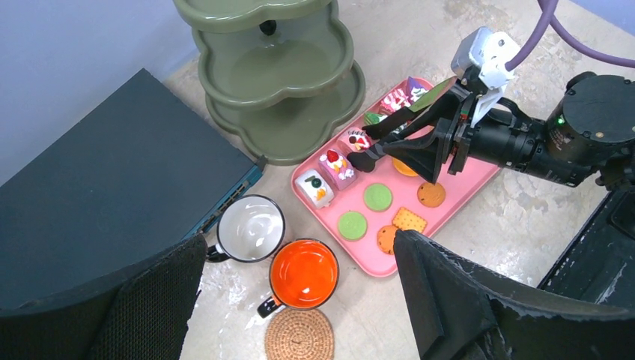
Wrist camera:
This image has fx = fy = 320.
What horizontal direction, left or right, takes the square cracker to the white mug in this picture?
left

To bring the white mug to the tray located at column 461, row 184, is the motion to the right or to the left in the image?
right

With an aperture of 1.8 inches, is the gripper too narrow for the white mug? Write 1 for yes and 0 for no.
1

